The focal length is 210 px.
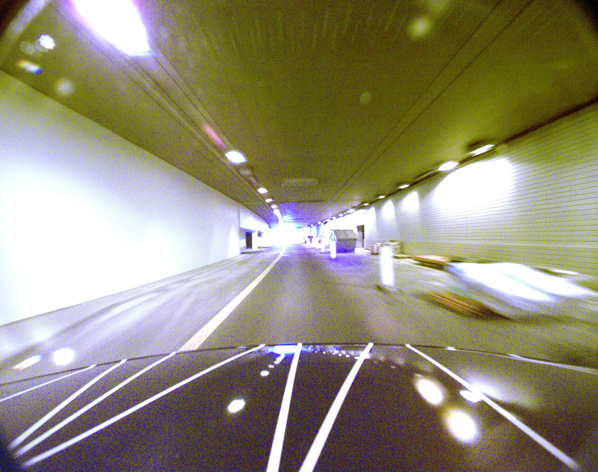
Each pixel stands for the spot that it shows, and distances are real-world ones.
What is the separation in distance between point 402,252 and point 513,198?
7.21 m

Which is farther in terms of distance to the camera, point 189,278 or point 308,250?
point 308,250

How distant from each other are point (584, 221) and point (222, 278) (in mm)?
10936

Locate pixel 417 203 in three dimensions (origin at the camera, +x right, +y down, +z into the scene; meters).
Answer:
(6.72, -2.02, 12.08)

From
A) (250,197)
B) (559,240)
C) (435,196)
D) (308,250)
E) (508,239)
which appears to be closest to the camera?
(559,240)

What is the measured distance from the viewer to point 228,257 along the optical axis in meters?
14.5

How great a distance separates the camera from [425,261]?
9.30 m

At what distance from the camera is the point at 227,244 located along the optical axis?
14470 mm

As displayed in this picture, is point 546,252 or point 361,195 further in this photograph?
point 361,195

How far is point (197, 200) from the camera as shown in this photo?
10242 millimetres

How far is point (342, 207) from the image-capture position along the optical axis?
69.5ft

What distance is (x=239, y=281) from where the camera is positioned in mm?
8197

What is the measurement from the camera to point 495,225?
287 inches

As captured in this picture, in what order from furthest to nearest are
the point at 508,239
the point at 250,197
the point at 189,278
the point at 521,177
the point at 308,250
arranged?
1. the point at 308,250
2. the point at 250,197
3. the point at 189,278
4. the point at 508,239
5. the point at 521,177

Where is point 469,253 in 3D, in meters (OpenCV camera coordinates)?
(6.73, 0.60, 8.34)

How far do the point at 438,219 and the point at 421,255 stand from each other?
226cm

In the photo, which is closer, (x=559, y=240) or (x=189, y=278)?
(x=559, y=240)

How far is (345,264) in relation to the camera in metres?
11.7

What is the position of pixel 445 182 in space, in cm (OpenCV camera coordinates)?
(673, -258, 974)

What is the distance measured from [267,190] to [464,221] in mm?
9605

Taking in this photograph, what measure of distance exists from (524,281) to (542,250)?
10.3 ft

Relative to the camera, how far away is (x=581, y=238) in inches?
199

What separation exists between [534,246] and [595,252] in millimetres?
1262
